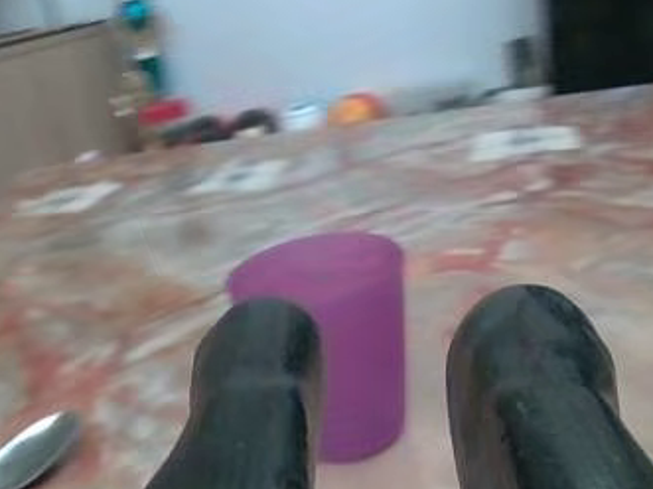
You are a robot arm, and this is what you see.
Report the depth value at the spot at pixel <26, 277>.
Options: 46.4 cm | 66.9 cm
66.9 cm
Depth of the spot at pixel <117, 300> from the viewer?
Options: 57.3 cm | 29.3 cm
57.3 cm
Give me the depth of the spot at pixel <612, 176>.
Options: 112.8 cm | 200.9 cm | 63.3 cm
63.3 cm
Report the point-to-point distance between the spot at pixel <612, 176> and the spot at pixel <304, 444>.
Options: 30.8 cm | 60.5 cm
60.5 cm
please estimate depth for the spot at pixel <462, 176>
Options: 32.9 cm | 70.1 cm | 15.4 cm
70.1 cm
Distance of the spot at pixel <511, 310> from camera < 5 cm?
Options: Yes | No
No
